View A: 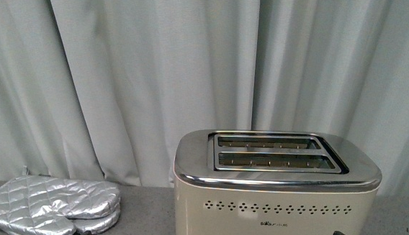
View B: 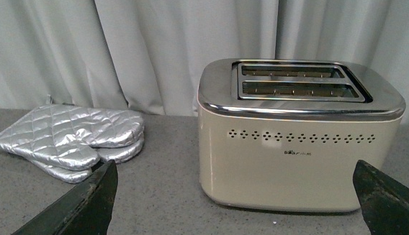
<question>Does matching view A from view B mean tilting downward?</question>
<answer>no</answer>
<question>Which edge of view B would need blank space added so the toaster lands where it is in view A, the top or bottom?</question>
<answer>top</answer>
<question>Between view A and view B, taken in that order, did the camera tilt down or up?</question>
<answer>down</answer>
